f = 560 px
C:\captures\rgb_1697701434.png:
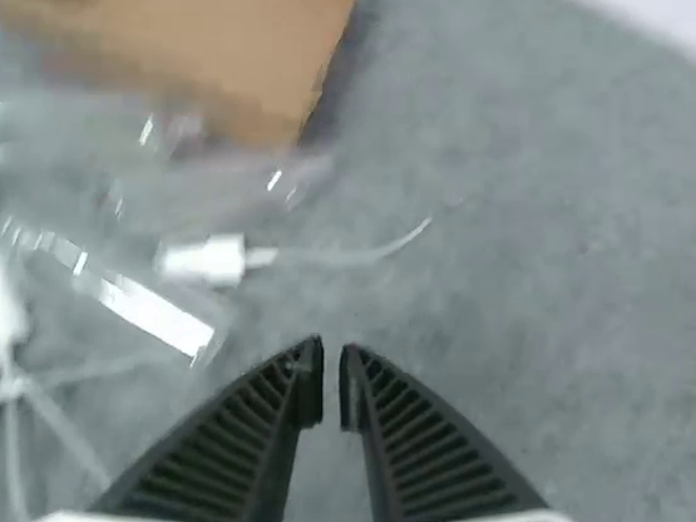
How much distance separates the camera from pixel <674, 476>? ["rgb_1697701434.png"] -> 14.1 inches.
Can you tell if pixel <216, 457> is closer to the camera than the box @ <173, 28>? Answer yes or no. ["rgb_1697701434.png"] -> Yes.
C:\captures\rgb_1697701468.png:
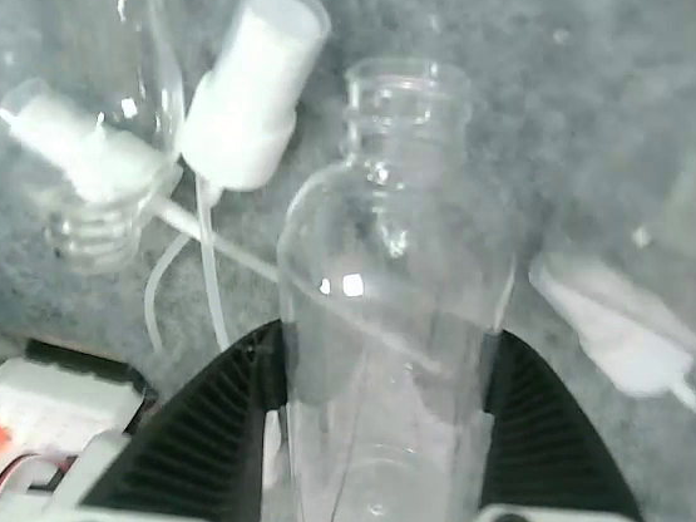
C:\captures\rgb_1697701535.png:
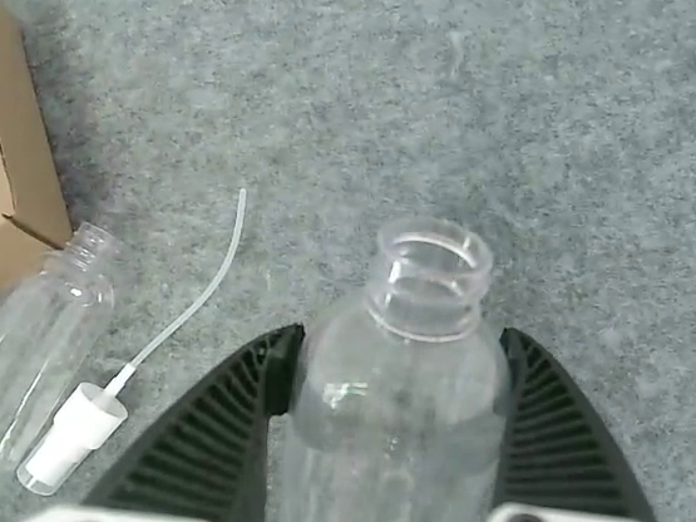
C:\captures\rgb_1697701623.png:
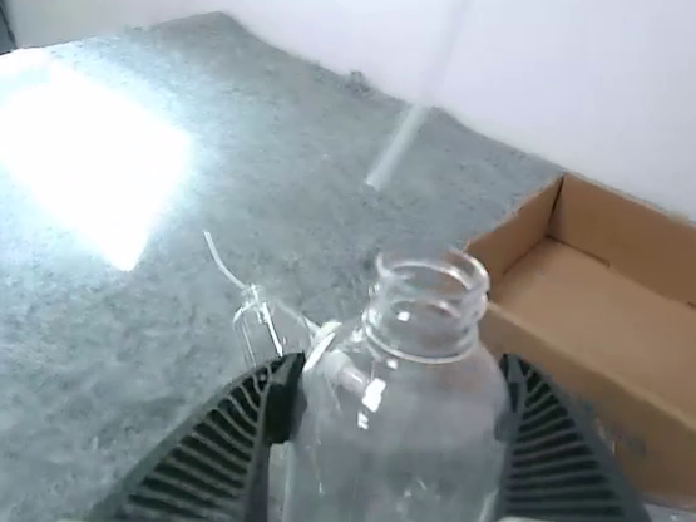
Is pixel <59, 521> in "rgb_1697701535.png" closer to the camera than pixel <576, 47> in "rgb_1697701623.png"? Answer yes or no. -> Yes.
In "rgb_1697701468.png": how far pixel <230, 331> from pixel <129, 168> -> 2.7 inches.
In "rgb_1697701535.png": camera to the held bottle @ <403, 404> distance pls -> 4.5 inches.
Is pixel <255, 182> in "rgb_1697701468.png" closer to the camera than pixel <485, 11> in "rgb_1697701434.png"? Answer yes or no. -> Yes.
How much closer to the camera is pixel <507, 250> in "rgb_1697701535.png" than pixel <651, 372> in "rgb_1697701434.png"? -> 4.2 inches.
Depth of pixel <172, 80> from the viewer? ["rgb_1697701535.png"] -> 12.4 inches.
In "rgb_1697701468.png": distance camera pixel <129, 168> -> 6.1 inches.
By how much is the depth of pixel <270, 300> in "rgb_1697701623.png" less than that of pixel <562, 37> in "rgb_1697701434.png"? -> 4.2 inches.
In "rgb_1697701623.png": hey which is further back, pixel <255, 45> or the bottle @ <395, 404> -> Pixel <255, 45>.
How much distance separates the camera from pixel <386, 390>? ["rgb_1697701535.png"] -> 4.5 inches.
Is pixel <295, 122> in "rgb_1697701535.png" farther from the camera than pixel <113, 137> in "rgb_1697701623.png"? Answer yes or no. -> No.
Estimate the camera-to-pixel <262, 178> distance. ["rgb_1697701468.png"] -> 5.9 inches.
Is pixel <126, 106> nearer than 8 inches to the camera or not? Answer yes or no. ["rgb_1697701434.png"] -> No.
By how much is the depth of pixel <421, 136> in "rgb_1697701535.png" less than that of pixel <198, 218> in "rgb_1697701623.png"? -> 4.8 inches.
